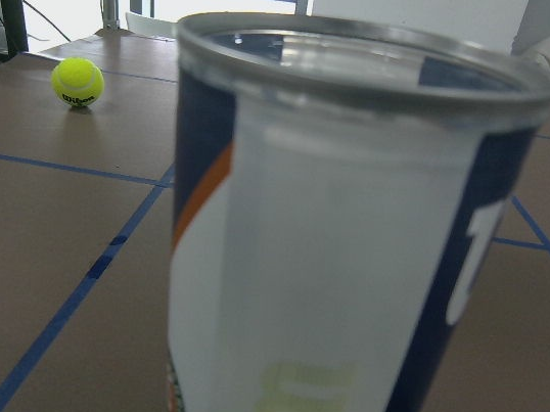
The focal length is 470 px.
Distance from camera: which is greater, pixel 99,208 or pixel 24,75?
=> pixel 24,75
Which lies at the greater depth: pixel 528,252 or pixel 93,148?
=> pixel 93,148
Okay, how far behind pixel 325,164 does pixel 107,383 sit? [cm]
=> approx. 16.9cm
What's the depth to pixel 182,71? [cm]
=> approx. 11.3cm
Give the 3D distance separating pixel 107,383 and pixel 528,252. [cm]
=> approx. 40.7cm
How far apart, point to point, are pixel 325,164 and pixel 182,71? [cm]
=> approx. 4.2cm
